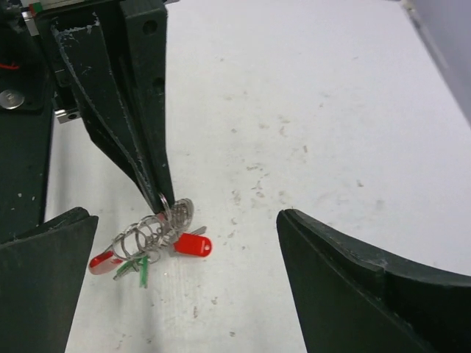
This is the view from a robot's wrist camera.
what sideways move puts the gripper in line with the red key at column 194, row 244?
right 0.7 centimeters

From the tips of the fingers, how far forward along the approach axis is the red key at column 194, row 244?
8.8 centimeters

